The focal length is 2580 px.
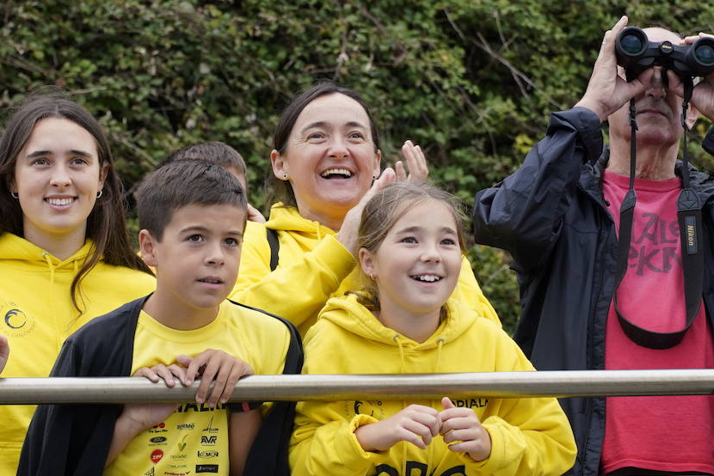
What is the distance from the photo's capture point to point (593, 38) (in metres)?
13.0

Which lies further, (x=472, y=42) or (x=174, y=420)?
(x=472, y=42)

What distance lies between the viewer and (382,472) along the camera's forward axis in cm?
544

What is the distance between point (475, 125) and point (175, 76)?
1.51 metres

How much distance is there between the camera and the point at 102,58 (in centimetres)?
1185

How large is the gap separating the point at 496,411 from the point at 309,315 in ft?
2.09

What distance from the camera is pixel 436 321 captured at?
5811 mm

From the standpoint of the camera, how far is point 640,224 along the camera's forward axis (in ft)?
21.7

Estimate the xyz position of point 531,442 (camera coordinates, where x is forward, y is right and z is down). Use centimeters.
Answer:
(533, 36, 42)

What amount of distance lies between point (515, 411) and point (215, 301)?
0.70 m

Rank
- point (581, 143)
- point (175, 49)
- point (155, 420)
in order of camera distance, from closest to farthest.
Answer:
1. point (155, 420)
2. point (581, 143)
3. point (175, 49)

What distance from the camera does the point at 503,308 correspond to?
1092 cm

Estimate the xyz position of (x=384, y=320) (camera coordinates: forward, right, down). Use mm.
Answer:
(5811, 61, 187)

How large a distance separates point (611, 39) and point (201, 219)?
5.17 ft

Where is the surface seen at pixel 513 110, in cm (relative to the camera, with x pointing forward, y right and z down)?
(1230, 74, -61)

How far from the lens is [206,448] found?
5.43 meters

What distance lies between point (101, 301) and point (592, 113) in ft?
4.29

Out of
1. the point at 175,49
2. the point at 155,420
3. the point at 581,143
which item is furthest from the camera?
the point at 175,49

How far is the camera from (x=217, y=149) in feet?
24.6

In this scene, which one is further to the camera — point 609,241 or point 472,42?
point 472,42

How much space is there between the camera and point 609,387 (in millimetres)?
5170

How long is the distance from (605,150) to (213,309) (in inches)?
69.2

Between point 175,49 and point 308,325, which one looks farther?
point 175,49
